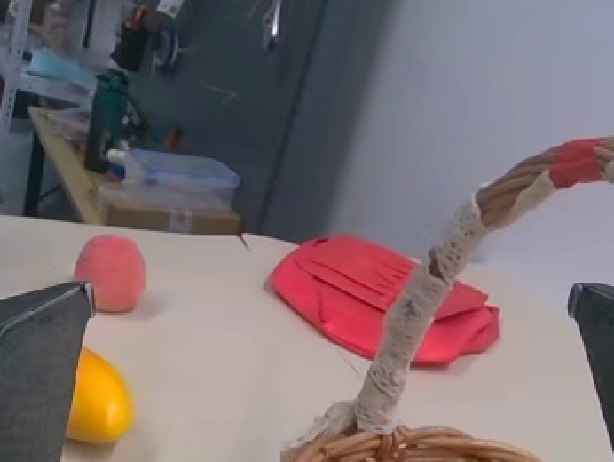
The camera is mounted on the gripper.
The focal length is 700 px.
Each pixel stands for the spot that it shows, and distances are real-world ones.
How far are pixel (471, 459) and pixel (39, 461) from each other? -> 262 millimeters
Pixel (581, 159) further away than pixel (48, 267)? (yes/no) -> No
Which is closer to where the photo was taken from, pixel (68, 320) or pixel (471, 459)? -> Pixel (68, 320)
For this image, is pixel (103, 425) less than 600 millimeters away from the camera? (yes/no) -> Yes
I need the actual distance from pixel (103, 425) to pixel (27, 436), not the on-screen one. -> 309 millimeters
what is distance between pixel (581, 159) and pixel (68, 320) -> 151 millimeters
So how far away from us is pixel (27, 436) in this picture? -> 76 millimeters
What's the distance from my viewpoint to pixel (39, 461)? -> 80 millimeters
